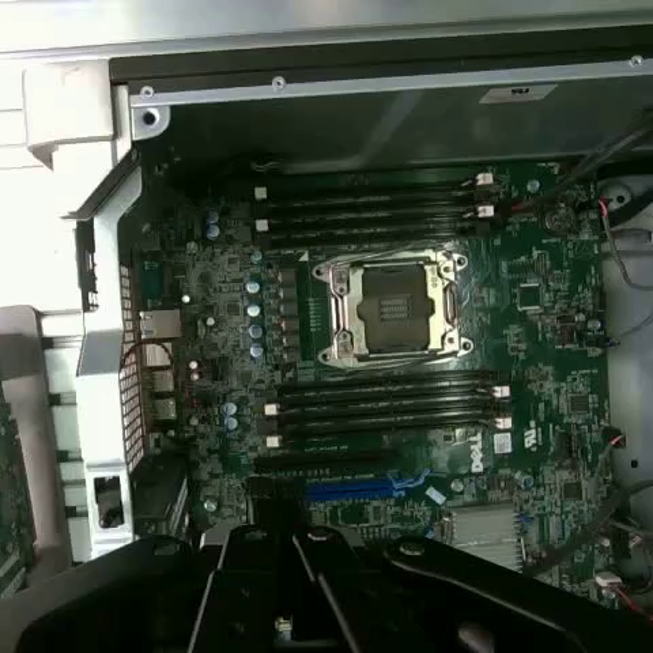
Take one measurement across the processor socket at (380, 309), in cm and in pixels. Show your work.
Physical size ~ 8.3 cm
Edges: (330, 313), (455, 304)
Size in pixels = sqrt((455 - 330)**2 + (313 - 304)**2) = 125 px
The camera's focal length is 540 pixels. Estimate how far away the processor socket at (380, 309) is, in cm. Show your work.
Distance = focal length * physical size / size in pixels = 540 * 8.3 / 125 = 35.9 cm
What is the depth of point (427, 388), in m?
0.357
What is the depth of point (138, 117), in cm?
20.6
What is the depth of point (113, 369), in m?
0.205
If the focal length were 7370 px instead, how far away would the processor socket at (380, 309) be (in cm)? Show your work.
Distance = focal length * physical size / size in pixels = 7370 * 8.3 / 125 = 489.4 cm
